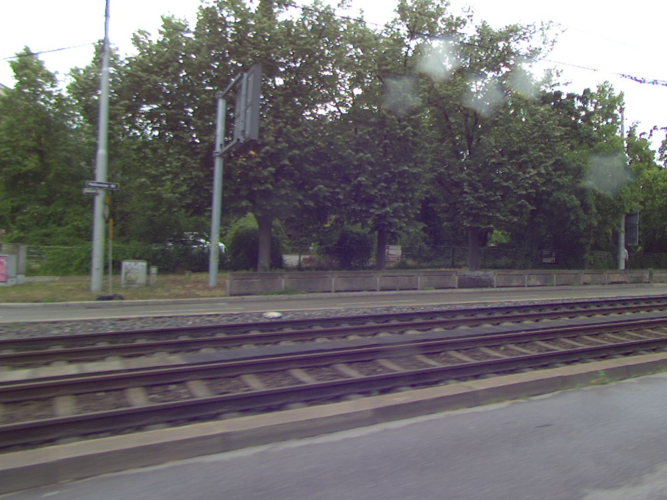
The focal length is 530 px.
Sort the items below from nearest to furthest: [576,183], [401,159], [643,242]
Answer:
[401,159] < [576,183] < [643,242]

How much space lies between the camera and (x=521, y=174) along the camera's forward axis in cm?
2580

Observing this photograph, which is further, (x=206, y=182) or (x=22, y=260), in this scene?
(x=206, y=182)

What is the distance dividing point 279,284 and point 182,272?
19.8ft

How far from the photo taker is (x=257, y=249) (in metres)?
23.7

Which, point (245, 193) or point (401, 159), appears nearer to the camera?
point (245, 193)

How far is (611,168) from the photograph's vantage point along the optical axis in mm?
28448

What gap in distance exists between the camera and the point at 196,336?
972cm

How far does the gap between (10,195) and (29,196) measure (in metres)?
0.80

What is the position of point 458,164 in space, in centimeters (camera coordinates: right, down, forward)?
(652, -429, 2715)

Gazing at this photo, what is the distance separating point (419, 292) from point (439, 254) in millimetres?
14361

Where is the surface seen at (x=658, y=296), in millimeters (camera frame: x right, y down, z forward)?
(10927, 1525, 17240)

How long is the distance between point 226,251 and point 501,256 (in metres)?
19.9

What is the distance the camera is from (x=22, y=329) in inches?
389

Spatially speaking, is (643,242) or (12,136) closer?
(12,136)

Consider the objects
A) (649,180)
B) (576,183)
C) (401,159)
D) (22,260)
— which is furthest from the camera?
(649,180)

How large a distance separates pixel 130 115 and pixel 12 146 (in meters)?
6.23

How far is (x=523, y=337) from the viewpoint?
9.17 m

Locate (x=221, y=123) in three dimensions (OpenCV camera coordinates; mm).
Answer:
(-4340, -4760, 20870)

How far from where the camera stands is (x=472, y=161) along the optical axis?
2704 cm

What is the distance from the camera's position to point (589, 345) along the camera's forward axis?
29.2ft

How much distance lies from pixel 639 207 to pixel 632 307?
27.8m

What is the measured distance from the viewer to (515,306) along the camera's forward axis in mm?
14037
